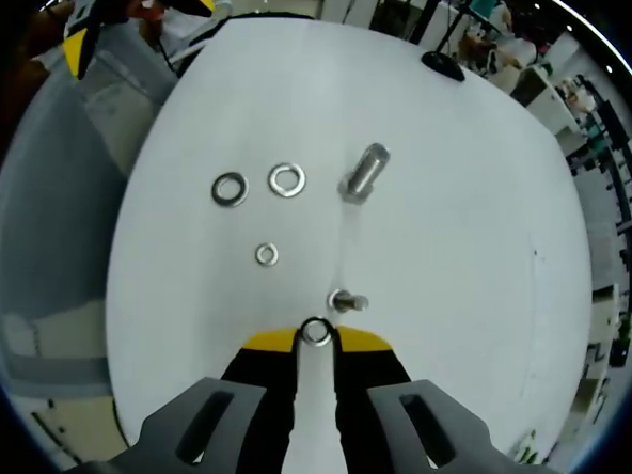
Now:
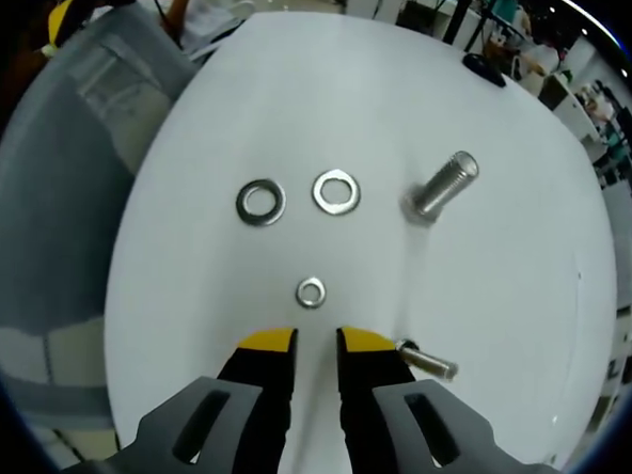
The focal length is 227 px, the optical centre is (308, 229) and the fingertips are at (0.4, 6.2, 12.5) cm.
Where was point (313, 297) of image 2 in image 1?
[268, 257]
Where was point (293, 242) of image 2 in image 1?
[253, 218]
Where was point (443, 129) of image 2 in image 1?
[389, 124]
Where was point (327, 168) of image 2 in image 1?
[281, 160]
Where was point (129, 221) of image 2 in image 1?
[126, 215]
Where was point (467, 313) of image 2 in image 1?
[399, 276]
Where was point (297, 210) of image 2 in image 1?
[257, 194]
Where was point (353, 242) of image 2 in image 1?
[299, 217]
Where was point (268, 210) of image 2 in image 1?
[235, 195]
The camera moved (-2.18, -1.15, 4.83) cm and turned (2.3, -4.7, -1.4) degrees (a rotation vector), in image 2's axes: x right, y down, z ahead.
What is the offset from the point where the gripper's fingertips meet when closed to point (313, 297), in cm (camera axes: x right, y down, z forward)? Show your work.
In image 1: (268, 257)
Lens distortion: small
With the camera's turn undone = (268, 257) rotated by (-2.3, 4.7, 1.4) degrees = (286, 265)
Disparity in y = 265 - 297 = -32 px
Pixels from centre = 265 - 229 = 36 px
Depth = (focal length · move down - pixels from centre · move ahead) / disparity = (227 · (-1.15) - 36 · 4.83) / (-32) = (-261.05 - 173.88) / (-32) = -434.93 / (-32) = 13.6 cm
Right of the camera = (x - centre x) · depth / focal length = (313 - 308) · 13.6 / 227 = 0.3 cm
Down from the camera = (y - centre y) · depth / focal length = (297 - 229) · 13.6 / 227 = 4.1 cm
From the fingertips = (right, down, depth) - fingertips = (0.3, 4.1, 13.6) - (0.4, 6.2, 12.5) = (-0.1, -2.1, 1.1) cm
Would the fingertips close on that exact spot? no
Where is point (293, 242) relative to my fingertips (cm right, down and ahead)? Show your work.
In image 1: (253, 218)
Lens distortion: too large to triangulate
Estimated depth ≈ 14.9 cm
Right of the camera = (x - centre x) · depth / focal length = (293 - 308) · 14.9 / 227 = -1.0 cm
Down from the camera = (y - centre y) · depth / focal length = (242 - 229) · 14.9 / 227 = 0.9 cm
From the fingertips = (right, down, depth) - fingertips = (-1.0, 0.9, 14.9) - (0.4, 6.2, 12.5) = (-1.4, -5.3, 2.4) cm
Would the fingertips close on that exact spot? no
